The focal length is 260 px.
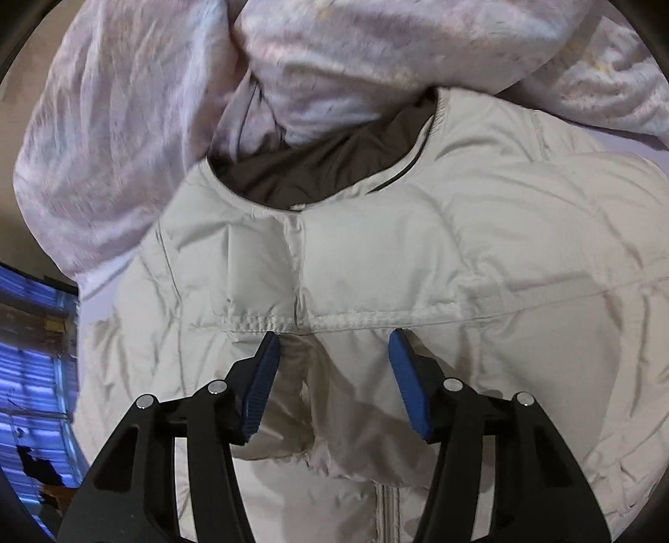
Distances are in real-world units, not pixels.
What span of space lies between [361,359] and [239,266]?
0.298 ft

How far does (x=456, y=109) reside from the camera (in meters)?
0.14

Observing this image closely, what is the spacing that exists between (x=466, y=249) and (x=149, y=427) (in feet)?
0.53

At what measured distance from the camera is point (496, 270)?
0.12m

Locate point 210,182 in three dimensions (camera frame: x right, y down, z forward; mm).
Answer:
(-98, -78, 180)

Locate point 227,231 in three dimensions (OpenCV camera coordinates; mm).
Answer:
(-75, -33, 170)

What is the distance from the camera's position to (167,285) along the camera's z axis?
18.2 cm

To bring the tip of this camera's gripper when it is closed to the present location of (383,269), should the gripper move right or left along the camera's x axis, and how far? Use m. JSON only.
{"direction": "right", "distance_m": 0.027}

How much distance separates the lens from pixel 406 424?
0.11 m

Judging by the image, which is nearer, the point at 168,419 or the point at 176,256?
the point at 168,419

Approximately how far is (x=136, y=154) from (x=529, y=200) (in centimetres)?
35.9

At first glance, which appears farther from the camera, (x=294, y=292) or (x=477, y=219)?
(x=294, y=292)

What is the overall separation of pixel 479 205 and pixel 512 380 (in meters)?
0.10

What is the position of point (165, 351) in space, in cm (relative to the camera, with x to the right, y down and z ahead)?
(-13.7, 6.0, 17.1)

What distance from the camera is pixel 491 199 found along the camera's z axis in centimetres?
12.4

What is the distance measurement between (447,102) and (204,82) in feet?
0.66

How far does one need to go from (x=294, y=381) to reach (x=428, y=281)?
0.295ft

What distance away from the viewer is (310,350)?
13.8 centimetres

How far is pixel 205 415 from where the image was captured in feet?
0.21

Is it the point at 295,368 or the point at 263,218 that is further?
the point at 263,218

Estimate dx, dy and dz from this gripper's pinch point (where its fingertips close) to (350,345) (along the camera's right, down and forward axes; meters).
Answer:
(0.008, 0.000, 0.006)

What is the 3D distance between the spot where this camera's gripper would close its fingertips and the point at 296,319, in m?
0.03

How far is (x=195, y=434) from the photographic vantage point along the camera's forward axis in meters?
0.06

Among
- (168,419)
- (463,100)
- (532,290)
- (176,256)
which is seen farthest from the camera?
(176,256)

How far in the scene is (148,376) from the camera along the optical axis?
0.17m

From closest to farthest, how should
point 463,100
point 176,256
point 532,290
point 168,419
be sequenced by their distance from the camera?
point 168,419
point 532,290
point 463,100
point 176,256

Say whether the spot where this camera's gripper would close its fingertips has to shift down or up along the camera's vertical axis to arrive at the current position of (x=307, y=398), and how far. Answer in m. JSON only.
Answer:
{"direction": "down", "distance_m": 0.030}
